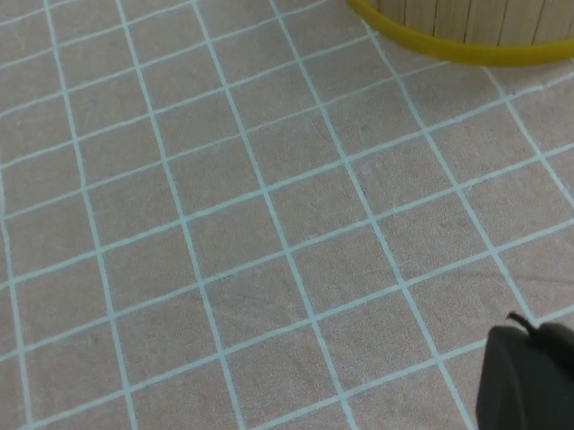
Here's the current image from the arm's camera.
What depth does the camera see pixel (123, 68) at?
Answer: 40.1 centimeters
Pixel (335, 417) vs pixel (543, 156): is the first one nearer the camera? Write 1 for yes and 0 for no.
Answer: 1
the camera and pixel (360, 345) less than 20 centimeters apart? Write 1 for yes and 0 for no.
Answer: 0
